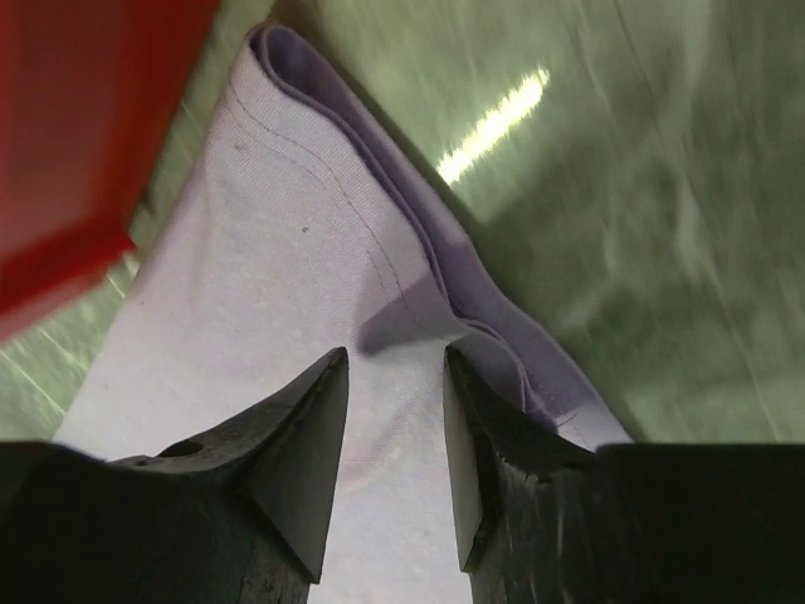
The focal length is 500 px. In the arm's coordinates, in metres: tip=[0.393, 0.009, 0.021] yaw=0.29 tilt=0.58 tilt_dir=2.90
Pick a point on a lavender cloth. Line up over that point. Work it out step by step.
Lavender cloth: pixel (306, 244)
Going straight down, the gripper lands at: (400, 354)
Offset right in the picture ≈ -0.033 m
Offset up in the picture ≈ 0.029 m
Picture right, in the arm's axes = (cos(yaw), sin(yaw)) = (cos(0.29), sin(0.29)) = (0.958, 0.286)
Picture up, in the arm's axes = (-sin(yaw), cos(yaw)) = (-0.286, 0.958)
Move = offset right * picture right + offset up * picture up = -0.033 * (0.958, 0.286) + 0.029 * (-0.286, 0.958) = (-0.040, 0.018) m
Goal = tip + move = (0.393, 0.009) + (-0.040, 0.018) = (0.353, 0.027) m
Distance to move = sqrt((-0.040)^2 + 0.018^2) = 0.044 m
Lined up already (within 0.02 m)? 0.044 >= 0.02, so no
